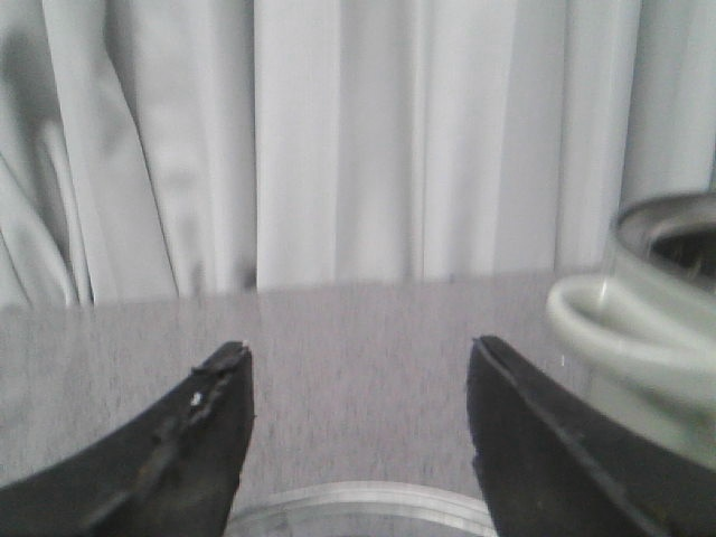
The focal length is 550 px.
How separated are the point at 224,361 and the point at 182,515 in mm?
31

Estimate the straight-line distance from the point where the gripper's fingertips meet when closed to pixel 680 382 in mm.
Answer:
100

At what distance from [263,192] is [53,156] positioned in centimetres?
19.7

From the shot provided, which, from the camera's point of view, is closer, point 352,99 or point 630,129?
point 352,99

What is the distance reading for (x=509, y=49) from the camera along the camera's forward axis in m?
0.528

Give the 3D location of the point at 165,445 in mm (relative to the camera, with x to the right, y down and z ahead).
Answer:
(-25, 26, 72)

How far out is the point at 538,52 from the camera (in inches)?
21.13

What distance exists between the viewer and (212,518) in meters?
0.086

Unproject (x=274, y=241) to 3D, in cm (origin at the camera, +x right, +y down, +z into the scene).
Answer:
(-8.5, -0.5, 55.8)

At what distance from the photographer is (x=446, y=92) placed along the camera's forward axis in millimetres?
548

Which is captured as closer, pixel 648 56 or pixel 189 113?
pixel 189 113

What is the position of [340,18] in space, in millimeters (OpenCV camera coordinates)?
(-16, -203, 495)

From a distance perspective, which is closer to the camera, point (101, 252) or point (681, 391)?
point (681, 391)

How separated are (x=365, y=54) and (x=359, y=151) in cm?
9.1

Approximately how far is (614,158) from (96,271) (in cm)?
54.1

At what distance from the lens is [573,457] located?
6.8 centimetres

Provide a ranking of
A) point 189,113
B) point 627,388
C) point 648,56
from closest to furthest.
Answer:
point 627,388, point 189,113, point 648,56

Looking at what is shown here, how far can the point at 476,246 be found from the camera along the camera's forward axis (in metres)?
0.597

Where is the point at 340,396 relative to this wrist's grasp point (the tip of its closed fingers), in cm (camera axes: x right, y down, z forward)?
(-1.2, 6.8, 25.6)

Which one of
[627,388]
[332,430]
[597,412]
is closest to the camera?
[597,412]

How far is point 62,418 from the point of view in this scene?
35.1 centimetres

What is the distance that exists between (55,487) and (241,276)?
51.5cm

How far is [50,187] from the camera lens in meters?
0.528

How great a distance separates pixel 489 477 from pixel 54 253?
52.9 centimetres

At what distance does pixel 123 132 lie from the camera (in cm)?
50.4

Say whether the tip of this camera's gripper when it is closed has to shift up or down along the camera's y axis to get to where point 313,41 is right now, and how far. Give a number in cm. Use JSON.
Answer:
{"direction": "up", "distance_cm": 21.8}

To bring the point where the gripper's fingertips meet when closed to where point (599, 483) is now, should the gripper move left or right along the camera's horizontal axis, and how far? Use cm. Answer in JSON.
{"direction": "right", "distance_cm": 2.7}
